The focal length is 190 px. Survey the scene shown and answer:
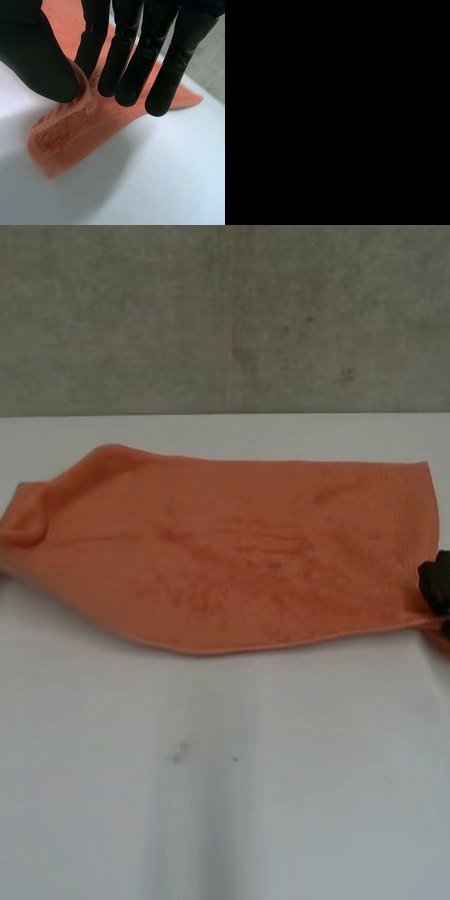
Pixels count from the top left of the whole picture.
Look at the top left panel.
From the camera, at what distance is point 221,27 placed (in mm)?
520

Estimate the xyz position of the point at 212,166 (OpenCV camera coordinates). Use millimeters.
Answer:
(194, 105, 371)

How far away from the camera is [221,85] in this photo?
0.557 metres

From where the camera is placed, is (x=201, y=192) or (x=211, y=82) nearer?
(x=201, y=192)

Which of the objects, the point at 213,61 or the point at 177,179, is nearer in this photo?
the point at 177,179

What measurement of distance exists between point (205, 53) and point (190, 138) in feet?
0.990

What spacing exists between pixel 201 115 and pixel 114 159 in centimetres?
29.0

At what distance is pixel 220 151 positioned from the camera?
0.410m

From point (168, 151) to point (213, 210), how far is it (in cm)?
11.1

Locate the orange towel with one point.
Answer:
[74,136]

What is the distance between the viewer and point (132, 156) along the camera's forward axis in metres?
0.303

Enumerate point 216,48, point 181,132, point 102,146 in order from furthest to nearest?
point 216,48 → point 181,132 → point 102,146

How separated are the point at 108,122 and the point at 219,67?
0.417m

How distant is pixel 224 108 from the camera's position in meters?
0.557

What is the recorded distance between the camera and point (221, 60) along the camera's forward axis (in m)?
0.540

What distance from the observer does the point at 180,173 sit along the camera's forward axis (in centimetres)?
32.6

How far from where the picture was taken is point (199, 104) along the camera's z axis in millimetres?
497

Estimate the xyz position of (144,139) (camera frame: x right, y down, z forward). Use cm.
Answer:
(5.6, 4.7, 33.6)
